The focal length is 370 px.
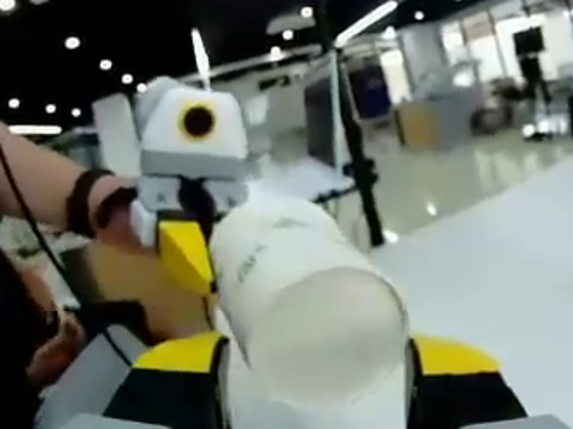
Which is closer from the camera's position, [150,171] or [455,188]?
[150,171]

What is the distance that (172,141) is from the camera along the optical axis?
0.25 metres

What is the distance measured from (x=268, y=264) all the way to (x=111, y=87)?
6229 mm

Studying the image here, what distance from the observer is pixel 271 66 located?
520.7 cm

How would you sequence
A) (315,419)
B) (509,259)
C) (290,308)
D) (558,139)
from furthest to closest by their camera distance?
(558,139), (509,259), (315,419), (290,308)

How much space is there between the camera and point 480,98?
4.31m

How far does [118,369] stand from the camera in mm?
312

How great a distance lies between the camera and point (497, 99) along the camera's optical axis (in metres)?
4.22

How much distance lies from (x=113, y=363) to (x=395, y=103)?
5185 millimetres

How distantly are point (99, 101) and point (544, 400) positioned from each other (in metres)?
6.29

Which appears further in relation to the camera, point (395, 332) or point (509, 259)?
point (509, 259)

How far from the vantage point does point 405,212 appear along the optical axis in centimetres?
321.7

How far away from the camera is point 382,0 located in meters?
4.48

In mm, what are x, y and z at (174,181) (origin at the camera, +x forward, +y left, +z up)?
(250, 79, 22)

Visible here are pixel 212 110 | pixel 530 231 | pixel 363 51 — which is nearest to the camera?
pixel 212 110

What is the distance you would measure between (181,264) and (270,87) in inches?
215.41

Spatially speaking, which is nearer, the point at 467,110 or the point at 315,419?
the point at 315,419

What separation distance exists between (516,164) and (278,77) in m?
3.55

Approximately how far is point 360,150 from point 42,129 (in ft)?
20.16

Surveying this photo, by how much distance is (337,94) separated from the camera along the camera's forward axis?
0.64 m

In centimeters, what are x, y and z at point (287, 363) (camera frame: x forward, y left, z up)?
(10.6, 0.0, -4.6)

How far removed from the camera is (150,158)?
24.7 cm

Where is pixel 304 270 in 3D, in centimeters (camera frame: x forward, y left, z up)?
(10.2, -0.5, -1.6)
